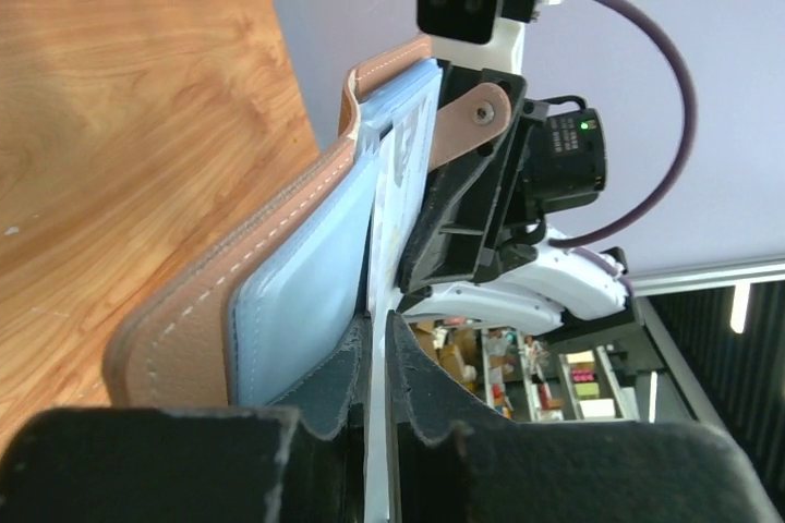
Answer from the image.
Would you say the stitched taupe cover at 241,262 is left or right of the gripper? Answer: left
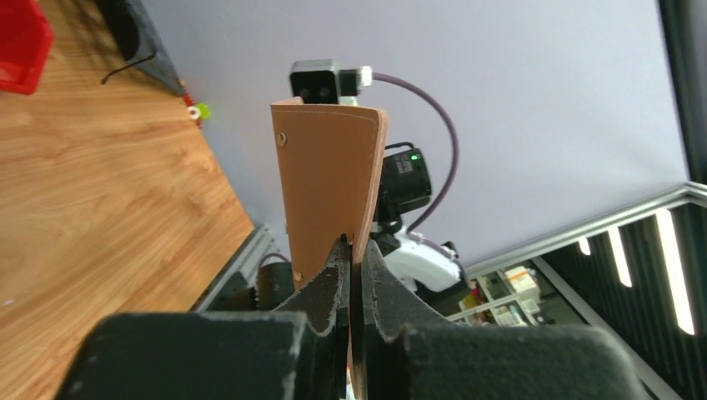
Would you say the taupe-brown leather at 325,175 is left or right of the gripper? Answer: left
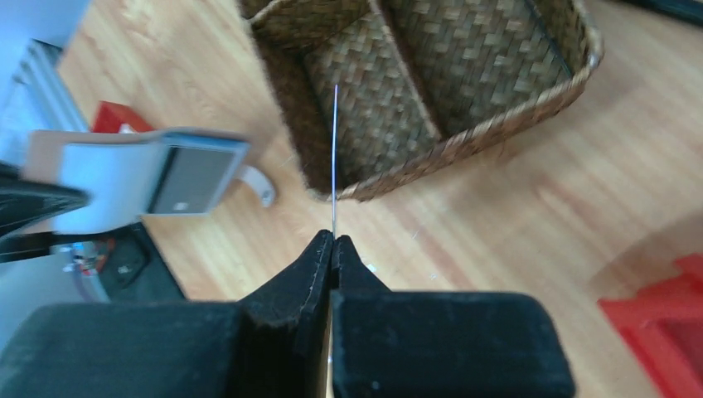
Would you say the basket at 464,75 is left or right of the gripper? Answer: right
